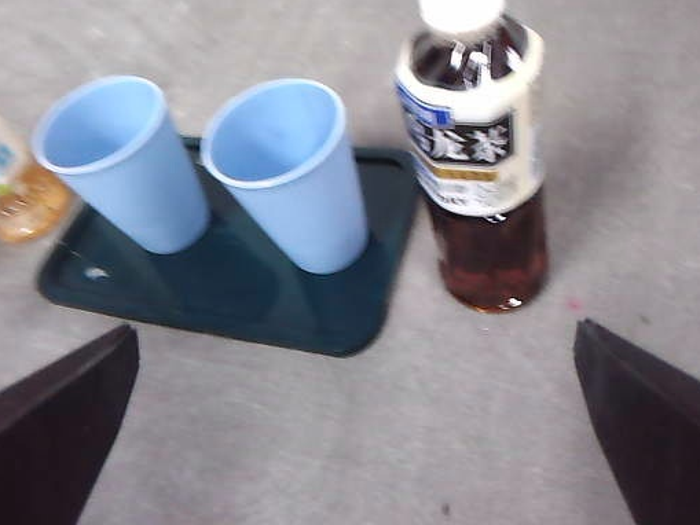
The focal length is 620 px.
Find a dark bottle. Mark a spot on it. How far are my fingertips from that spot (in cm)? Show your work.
Where the fingertips would meet: at (361, 341), depth ≈ 12.3 cm
Dark bottle: at (476, 127), depth ≈ 24.7 cm
Ahead = object depth - fingertip depth = 24.7 - 12.3 = 12.4 cm
Right of the fingertips ≈ 4.7 cm
Down from the fingertips ≈ -5.6 cm
Straight-line distance = sqrt(ahead^2 + right^2 + down^2) = sqrt(12.4^2 + 4.7^2 + (-5.6)^2) = 14.4 cm
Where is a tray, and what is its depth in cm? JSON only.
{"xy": [228, 278], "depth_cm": 42.2}
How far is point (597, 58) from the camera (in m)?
0.474
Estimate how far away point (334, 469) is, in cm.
33.0
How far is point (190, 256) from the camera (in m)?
0.443
